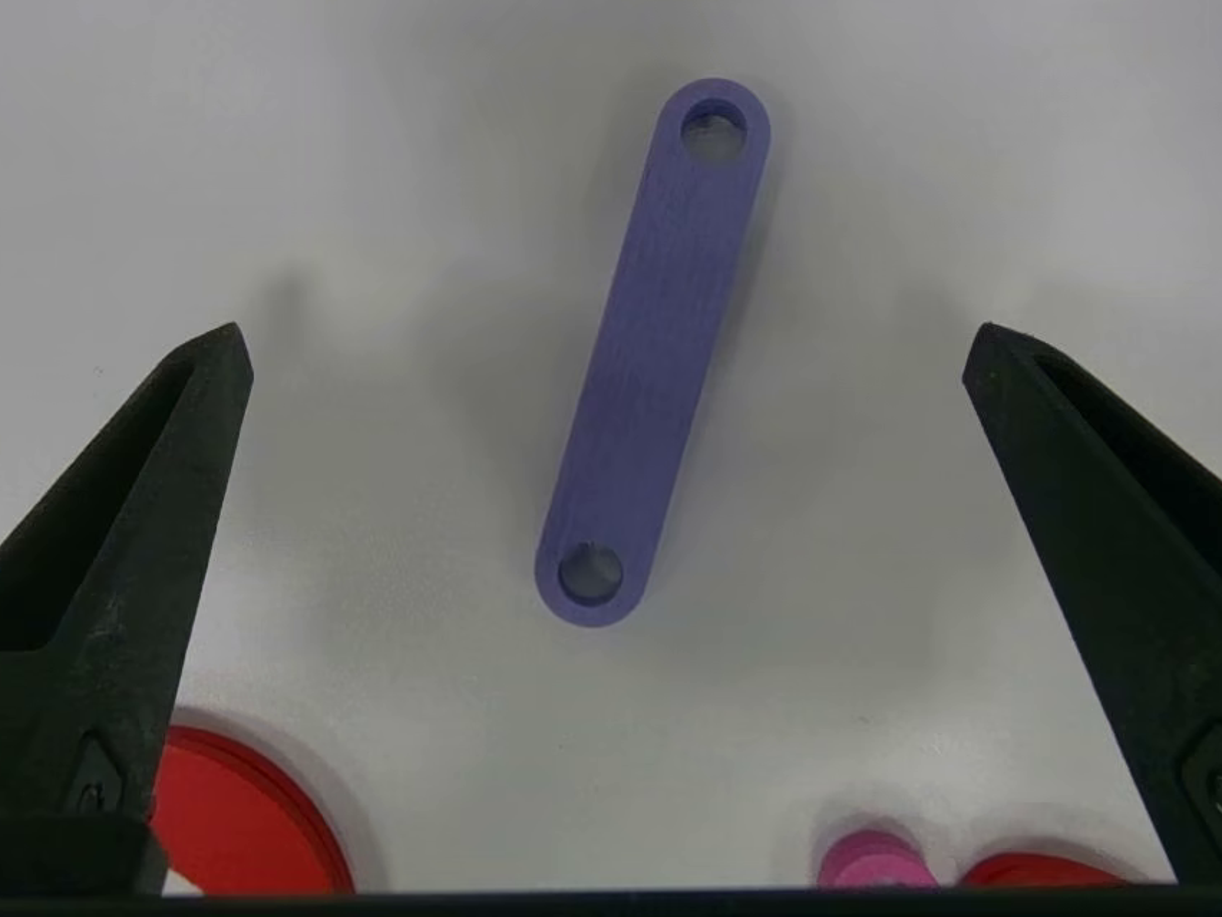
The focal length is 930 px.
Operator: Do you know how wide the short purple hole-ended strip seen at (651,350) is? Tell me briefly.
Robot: Around 1.8 cm across.
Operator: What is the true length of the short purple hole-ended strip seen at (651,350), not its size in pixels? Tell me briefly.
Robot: Roughly 8.8 cm at its longest.
